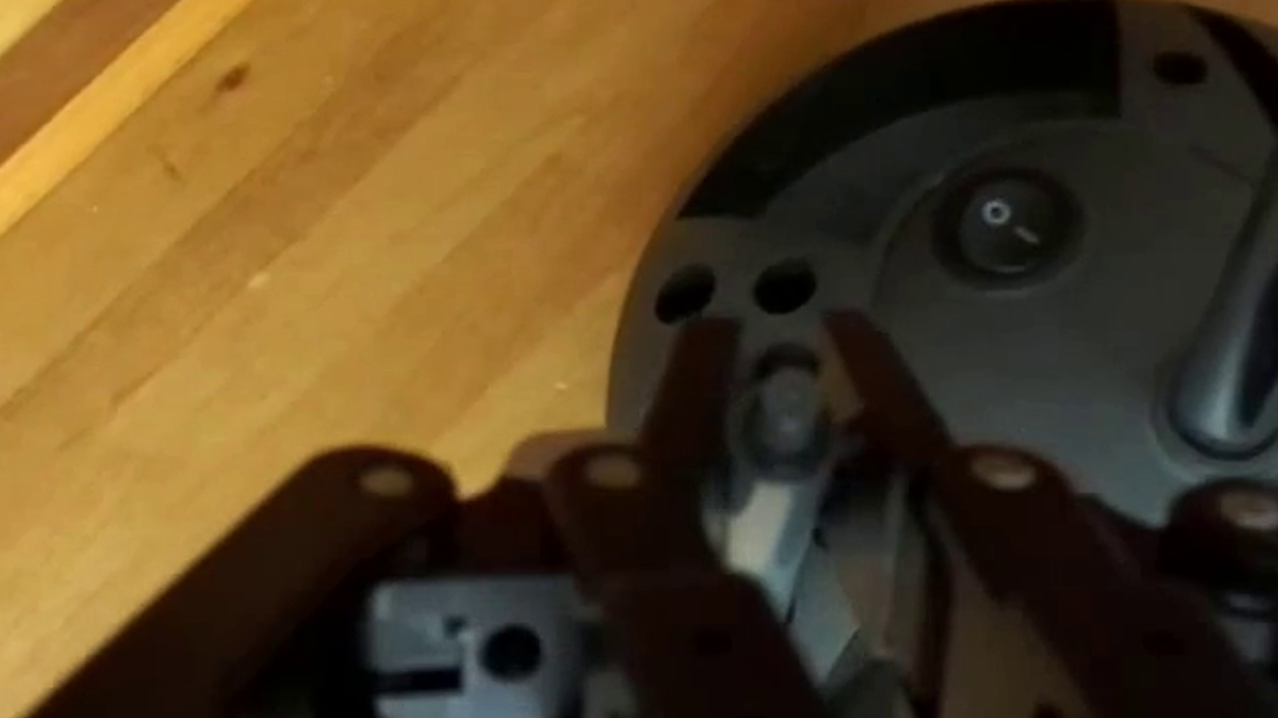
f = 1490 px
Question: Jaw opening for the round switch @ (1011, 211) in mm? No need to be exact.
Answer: 20

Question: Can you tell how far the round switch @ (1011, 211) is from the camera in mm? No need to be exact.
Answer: 225

